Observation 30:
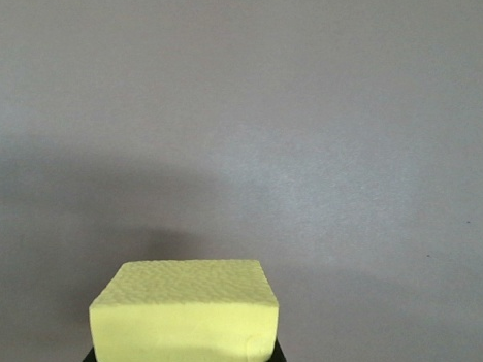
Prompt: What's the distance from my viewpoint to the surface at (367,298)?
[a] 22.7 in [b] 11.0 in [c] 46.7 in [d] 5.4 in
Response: [b] 11.0 in

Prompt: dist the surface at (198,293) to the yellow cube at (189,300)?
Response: 0.3 in

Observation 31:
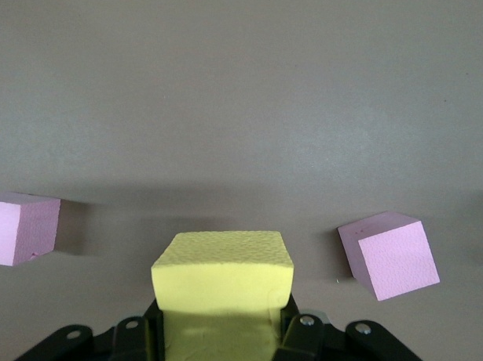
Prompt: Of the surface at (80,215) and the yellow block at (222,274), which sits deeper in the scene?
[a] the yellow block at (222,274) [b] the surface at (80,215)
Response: [b] the surface at (80,215)

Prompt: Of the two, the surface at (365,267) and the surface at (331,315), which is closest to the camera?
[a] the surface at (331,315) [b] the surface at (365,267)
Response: [b] the surface at (365,267)

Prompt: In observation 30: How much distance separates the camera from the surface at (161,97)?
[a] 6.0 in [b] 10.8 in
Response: [b] 10.8 in

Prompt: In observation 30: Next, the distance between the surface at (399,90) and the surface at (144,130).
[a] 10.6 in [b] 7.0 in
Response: [b] 7.0 in

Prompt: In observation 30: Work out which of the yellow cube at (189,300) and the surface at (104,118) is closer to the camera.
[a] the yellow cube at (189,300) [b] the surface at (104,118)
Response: [a] the yellow cube at (189,300)

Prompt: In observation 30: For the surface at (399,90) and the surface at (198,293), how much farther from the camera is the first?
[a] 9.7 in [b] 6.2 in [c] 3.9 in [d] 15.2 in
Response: [b] 6.2 in

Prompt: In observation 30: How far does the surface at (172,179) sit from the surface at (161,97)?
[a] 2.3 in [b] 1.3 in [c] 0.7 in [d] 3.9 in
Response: [a] 2.3 in

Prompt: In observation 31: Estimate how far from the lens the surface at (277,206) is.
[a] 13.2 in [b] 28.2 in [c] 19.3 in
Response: [a] 13.2 in

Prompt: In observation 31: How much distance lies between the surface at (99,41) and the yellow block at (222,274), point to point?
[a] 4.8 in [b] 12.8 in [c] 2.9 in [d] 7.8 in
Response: [b] 12.8 in

